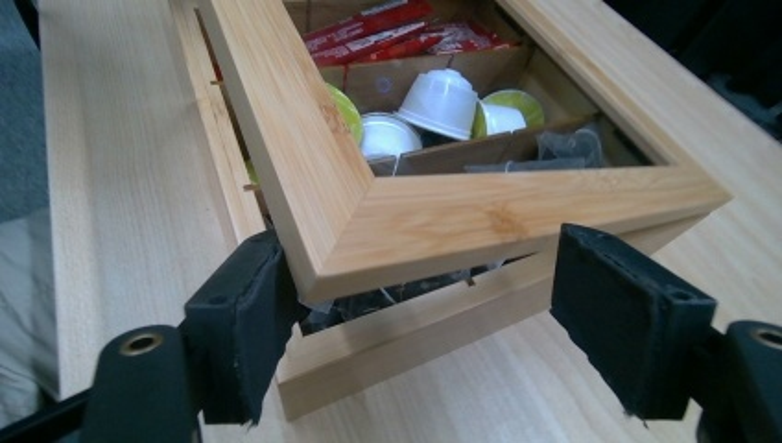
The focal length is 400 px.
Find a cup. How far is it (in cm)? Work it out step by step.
Pixel: (441, 98)
Edge pixels: (411, 90), (475, 111)
Size in the image = √((475 - 411)² + (111 - 90)²) = 67 px
Real size ≈ 4.0 cm
Distance from the camera = focal length · real size / size in the image = 400 · 4.0 / 67 = 23.9 cm
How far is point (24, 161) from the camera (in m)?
0.918
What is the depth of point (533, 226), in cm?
12.3
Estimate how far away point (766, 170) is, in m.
0.370
